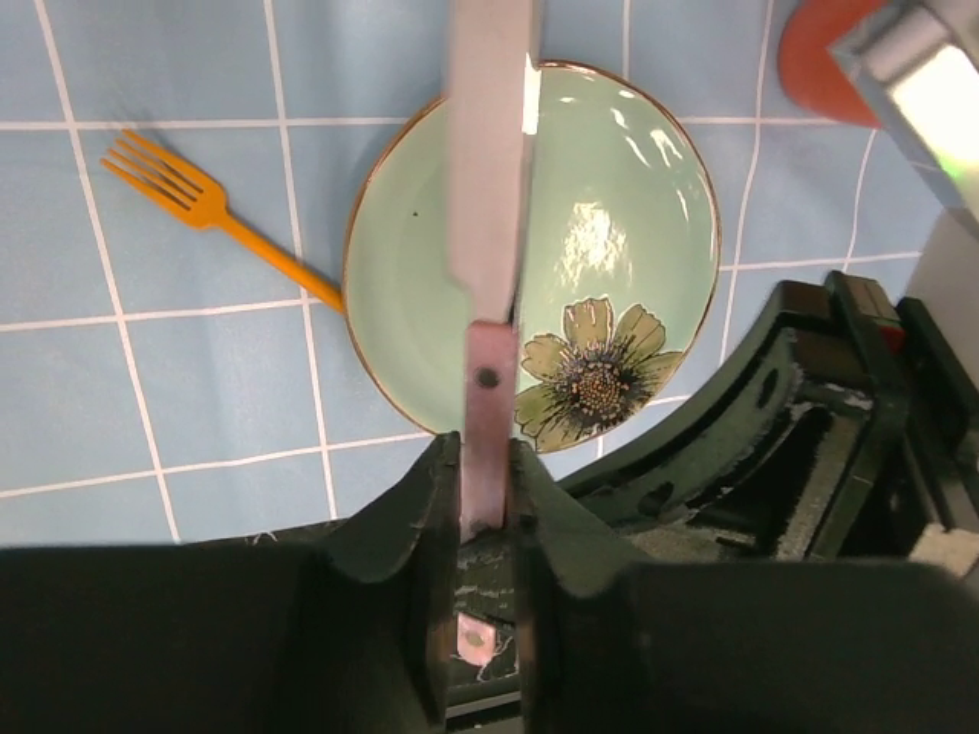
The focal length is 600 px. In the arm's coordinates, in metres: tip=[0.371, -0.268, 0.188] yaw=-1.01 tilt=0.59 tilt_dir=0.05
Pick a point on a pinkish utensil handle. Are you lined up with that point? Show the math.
Pinkish utensil handle: at (491, 343)
Going straight down, the gripper lands at: (484, 449)
Gap right in the image ≈ -0.003 m
Gap up in the image ≈ 0.033 m
Image right, in the arm's axes = (cos(yaw), sin(yaw)) = (cos(-1.01), sin(-1.01)) = (0.532, -0.847)
Image up, in the arm's axes = (-sin(yaw), cos(yaw)) = (0.847, 0.532)
Move = gap right * image right + gap up * image up = -0.003 * (0.532, -0.847) + 0.033 * (0.847, 0.532) = (0.026, 0.020) m
New position = tip + move = (0.371, -0.268) + (0.026, 0.020) = (0.397, -0.248) m
Length of the move = sqrt(0.026^2 + 0.020^2) = 0.033 m
Lined up (within 0.02 m)? 0.033 >= 0.02, so no
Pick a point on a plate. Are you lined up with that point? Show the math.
Plate: at (623, 245)
Going straight down, the gripper lands at: (484, 449)
Gap right in the image ≈ 0.129 m
Gap up in the image ≈ 0.023 m
Image right, in the arm's axes = (cos(yaw), sin(yaw)) = (cos(-1.01), sin(-1.01)) = (0.532, -0.847)
Image up, in the arm's axes = (-sin(yaw), cos(yaw)) = (0.847, 0.532)
Move = gap right * image right + gap up * image up = 0.129 * (0.532, -0.847) + 0.023 * (0.847, 0.532) = (0.088, -0.097) m
New position = tip + move = (0.371, -0.268) + (0.088, -0.097) = (0.459, -0.365) m
Length of the move = sqrt(0.088^2 + (-0.097)^2) = 0.131 m
Lined up (within 0.02 m)? 0.131 >= 0.02, so no
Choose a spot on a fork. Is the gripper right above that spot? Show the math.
Fork: at (172, 182)
Going straight down, the gripper lands at: (484, 449)
Gap right in the image ≈ -0.088 m
Gap up in the image ≈ 0.055 m
Image right, in the arm's axes = (cos(yaw), sin(yaw)) = (cos(-1.01), sin(-1.01)) = (0.532, -0.847)
Image up, in the arm's axes = (-sin(yaw), cos(yaw)) = (0.847, 0.532)
Move = gap right * image right + gap up * image up = -0.088 * (0.532, -0.847) + 0.055 * (0.847, 0.532) = (0.000, 0.104) m
New position = tip + move = (0.371, -0.268) + (0.000, 0.104) = (0.371, -0.164) m
Length of the move = sqrt(0.000^2 + 0.104^2) = 0.104 m
Lined up (within 0.02 m)? 0.104 >= 0.02, so no
